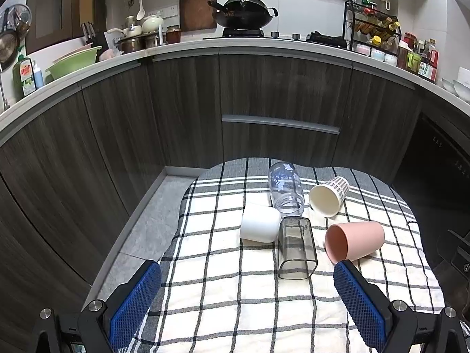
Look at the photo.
1. In the camera's image, would moving the white cup near x=260, y=223 straight to the left head it toward the pink cup near x=355, y=240?
No.
2. To move the patterned paper cup near x=328, y=195 off the picture by the shortest route, should it be slid right or left?
Right.
